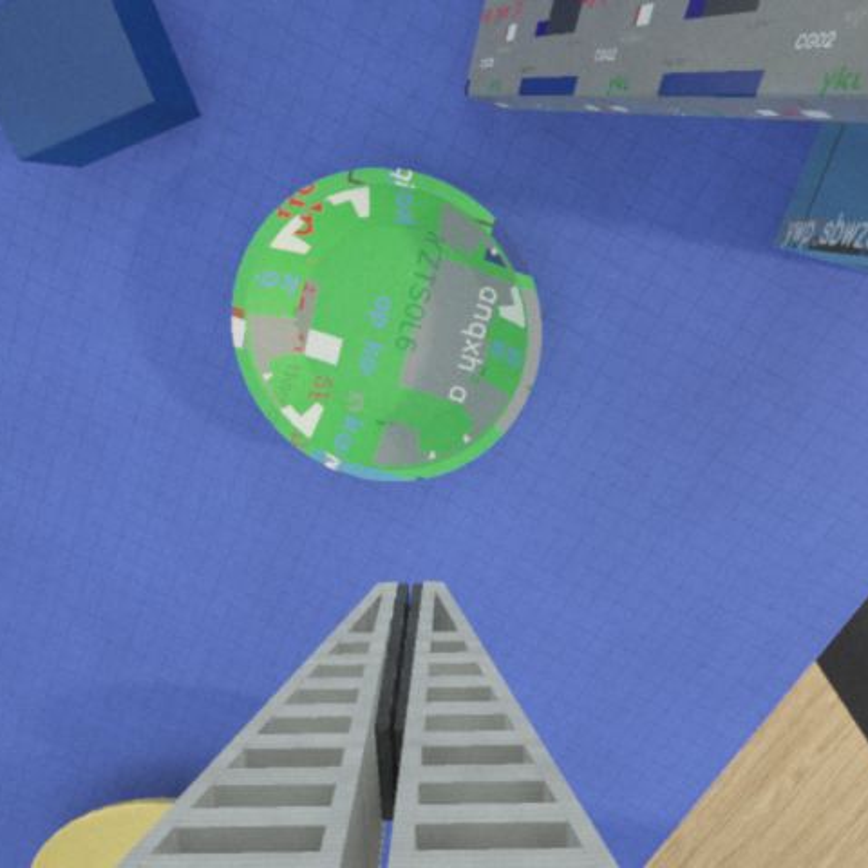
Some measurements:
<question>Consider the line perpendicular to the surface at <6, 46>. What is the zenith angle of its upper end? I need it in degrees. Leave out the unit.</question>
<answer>0</answer>
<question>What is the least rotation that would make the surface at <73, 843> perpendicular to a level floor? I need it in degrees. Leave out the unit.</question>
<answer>53</answer>
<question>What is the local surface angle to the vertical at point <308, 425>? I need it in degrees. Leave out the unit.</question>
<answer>39</answer>
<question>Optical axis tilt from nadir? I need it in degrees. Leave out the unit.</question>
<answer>20</answer>
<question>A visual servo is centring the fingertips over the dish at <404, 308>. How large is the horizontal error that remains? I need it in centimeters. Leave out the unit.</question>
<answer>4</answer>
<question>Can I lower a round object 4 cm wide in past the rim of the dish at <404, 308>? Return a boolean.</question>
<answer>True</answer>
